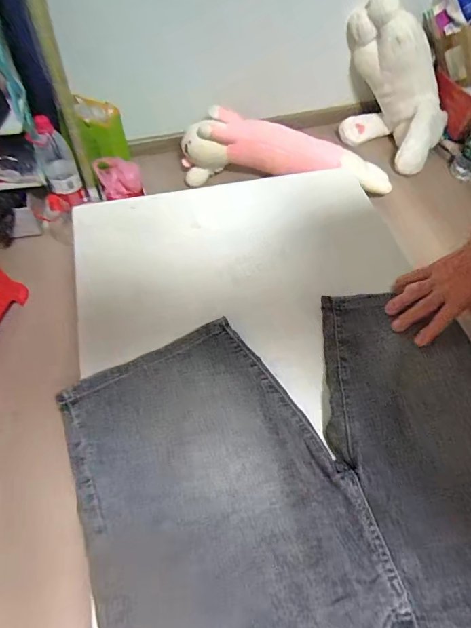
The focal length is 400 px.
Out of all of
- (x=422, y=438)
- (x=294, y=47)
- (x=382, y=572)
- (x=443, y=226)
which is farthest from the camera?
(x=443, y=226)

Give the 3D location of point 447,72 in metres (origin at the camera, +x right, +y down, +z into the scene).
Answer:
(0.756, -0.862, 1.427)

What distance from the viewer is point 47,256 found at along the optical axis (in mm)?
1161

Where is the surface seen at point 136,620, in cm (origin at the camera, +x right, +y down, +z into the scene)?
(-9.0, 27.6, 36.1)

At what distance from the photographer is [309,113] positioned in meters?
1.656

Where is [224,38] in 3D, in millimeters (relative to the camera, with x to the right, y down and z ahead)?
(-29, -750, 1089)

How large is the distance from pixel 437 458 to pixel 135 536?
33.7cm

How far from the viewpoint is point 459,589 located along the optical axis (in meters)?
0.384

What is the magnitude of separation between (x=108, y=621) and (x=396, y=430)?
0.346 m

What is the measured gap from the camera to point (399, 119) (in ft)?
5.046

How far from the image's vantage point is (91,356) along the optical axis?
1.698ft

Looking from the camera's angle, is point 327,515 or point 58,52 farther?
point 58,52

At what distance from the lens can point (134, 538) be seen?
39.9 cm

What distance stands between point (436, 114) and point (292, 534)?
1.607 m

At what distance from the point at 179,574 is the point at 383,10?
5.333 ft

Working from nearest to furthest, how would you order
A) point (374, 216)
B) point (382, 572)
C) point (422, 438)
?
point (382, 572) → point (422, 438) → point (374, 216)

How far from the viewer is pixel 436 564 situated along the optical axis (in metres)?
0.394

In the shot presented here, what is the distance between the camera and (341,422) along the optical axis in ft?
1.477

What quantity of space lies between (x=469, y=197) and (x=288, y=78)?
2.637ft

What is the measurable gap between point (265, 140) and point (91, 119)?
54.2 cm

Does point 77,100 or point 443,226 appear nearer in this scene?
point 77,100

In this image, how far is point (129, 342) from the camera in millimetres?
535

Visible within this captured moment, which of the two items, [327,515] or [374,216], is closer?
[327,515]
